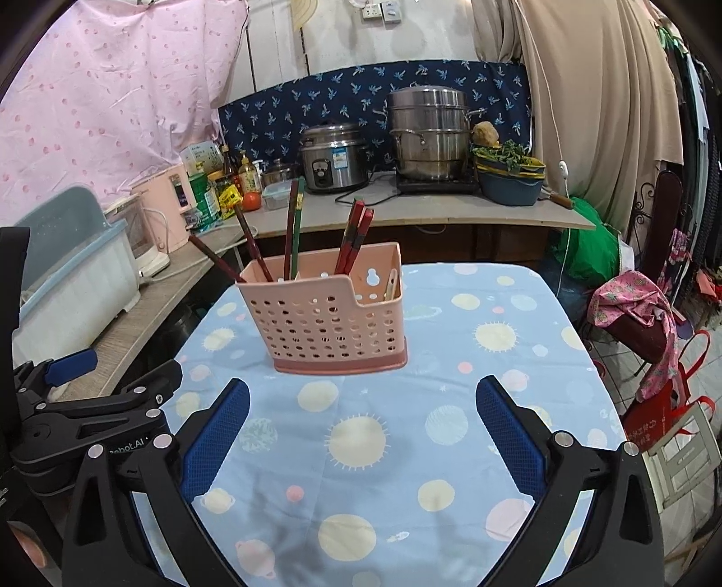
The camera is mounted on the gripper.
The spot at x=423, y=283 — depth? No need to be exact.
50cm.

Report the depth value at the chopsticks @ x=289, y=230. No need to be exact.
32cm.

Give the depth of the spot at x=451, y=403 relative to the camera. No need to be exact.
30cm.

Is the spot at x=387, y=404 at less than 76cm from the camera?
Yes.

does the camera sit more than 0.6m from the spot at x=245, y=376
No.

